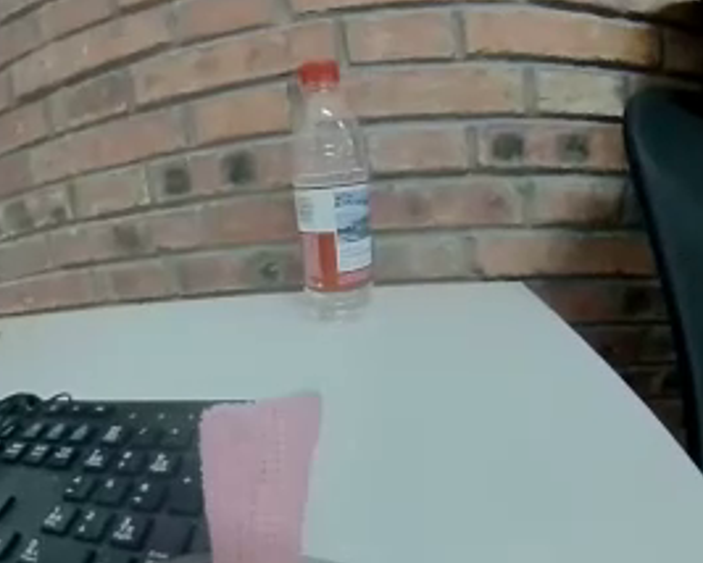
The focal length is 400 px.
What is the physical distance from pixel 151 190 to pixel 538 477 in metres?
0.474

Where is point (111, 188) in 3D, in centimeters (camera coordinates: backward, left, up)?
(-44.3, 29.1, 12.9)

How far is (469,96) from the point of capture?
1.379 ft

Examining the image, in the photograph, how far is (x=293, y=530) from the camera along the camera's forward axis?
7.6 cm

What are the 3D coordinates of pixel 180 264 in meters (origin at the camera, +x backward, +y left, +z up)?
(-0.471, 0.212, 0.027)

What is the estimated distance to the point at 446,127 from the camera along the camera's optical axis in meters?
0.430

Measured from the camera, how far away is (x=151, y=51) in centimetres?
40.0

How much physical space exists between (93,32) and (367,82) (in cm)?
32.7

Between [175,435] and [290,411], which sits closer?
[290,411]

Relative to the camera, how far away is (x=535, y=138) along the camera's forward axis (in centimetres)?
43.0

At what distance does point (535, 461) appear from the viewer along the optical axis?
19.1cm

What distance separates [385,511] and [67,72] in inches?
22.43

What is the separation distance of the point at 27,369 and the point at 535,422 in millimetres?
448

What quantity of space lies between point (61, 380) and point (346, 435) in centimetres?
27.0

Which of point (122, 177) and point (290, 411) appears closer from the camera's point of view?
point (290, 411)

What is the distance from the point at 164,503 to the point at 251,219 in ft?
1.196

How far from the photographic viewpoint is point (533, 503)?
6.47 inches

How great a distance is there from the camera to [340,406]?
0.246 metres

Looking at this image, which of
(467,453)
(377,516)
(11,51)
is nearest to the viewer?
(377,516)

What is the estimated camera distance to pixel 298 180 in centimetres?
34.2

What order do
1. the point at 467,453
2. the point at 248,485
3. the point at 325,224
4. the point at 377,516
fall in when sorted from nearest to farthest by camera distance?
1. the point at 248,485
2. the point at 377,516
3. the point at 467,453
4. the point at 325,224

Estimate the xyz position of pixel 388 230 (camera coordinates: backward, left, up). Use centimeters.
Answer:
(-46.1, -4.2, 5.8)

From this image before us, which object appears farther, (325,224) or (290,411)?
(325,224)
